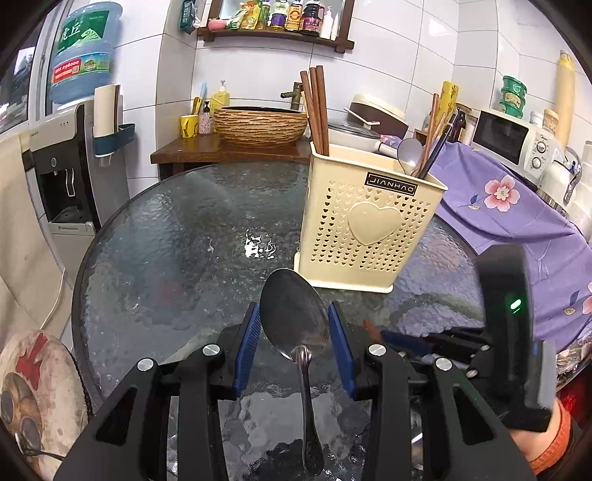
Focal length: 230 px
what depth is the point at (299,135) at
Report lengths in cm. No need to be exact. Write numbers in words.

eighty-one centimetres

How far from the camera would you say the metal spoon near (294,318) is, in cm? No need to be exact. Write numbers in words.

twelve centimetres

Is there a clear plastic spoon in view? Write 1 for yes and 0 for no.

0

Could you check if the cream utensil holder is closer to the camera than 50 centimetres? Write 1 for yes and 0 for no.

1

